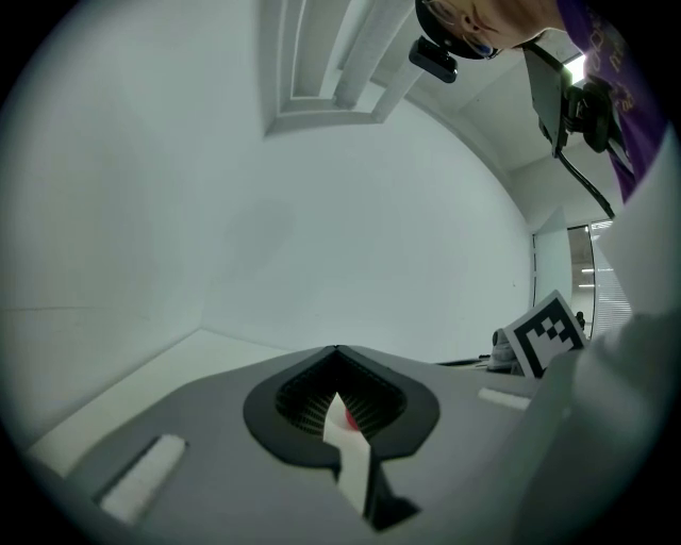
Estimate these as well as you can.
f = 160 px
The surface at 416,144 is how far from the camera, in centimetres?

78.9 cm

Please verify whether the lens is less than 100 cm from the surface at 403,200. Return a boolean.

True

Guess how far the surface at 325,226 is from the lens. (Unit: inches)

23.6 in

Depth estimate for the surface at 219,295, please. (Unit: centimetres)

48.2 cm

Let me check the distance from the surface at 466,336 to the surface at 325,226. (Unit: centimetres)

104.6 cm

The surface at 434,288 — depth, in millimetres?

736 mm

